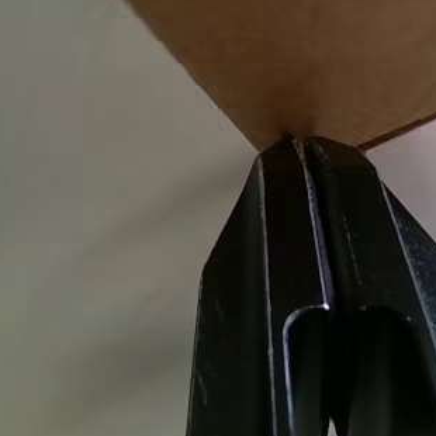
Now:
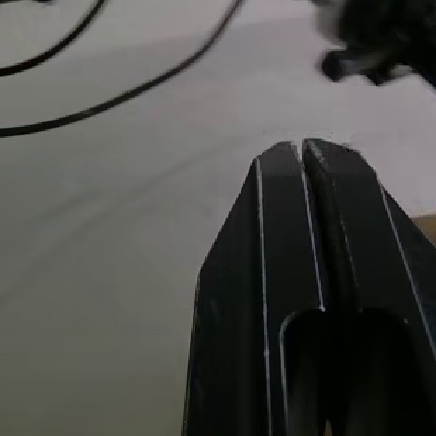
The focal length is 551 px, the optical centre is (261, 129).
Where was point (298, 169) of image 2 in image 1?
on the gripper
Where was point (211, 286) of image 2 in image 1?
on the gripper
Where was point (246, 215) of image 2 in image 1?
on the gripper
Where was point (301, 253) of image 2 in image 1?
on the gripper
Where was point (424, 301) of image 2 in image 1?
on the gripper
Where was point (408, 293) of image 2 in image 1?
on the gripper
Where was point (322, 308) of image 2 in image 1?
on the gripper
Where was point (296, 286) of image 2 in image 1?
on the gripper
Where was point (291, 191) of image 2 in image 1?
on the gripper
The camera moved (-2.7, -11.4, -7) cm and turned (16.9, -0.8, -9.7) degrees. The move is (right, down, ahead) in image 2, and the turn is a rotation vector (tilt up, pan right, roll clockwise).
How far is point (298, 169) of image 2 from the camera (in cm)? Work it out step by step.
Match in image 1: it moves with the camera, so can't triangulate
Depth ≈ 8.0 cm
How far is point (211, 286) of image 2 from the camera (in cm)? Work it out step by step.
Match in image 1: it moves with the camera, so can't triangulate
Depth ≈ 6.6 cm
